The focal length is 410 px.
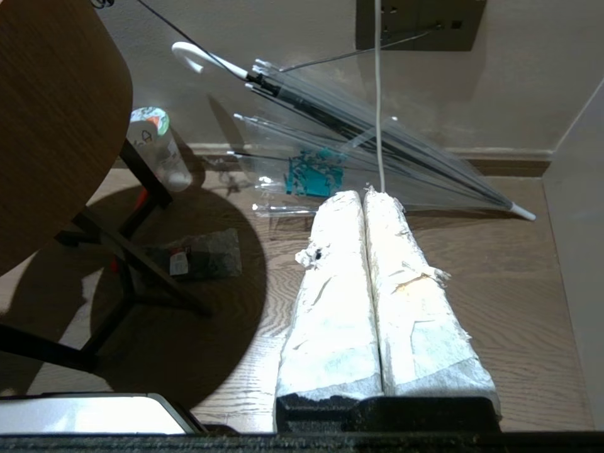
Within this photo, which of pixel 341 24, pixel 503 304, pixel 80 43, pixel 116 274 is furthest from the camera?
pixel 116 274

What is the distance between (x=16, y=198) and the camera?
0.326 metres

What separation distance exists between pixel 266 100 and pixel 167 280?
0.325 meters

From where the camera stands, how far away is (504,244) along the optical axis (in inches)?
30.08

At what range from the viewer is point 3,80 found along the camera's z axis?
0.285 metres

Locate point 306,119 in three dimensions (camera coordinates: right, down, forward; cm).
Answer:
(0.9, -17.1, 65.4)

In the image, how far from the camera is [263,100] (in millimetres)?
677

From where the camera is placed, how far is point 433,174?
70.0cm

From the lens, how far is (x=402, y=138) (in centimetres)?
65.5

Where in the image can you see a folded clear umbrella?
(362,138)

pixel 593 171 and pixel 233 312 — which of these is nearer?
pixel 593 171

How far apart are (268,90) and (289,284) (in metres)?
0.355

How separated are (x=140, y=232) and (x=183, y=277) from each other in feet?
0.519

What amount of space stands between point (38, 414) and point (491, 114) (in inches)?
31.47

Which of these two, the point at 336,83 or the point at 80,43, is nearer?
the point at 80,43

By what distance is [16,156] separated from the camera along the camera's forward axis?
31.2 cm

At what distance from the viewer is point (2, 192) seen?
1.033 feet

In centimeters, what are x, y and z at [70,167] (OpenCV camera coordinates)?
(-19.6, -5.0, 35.5)
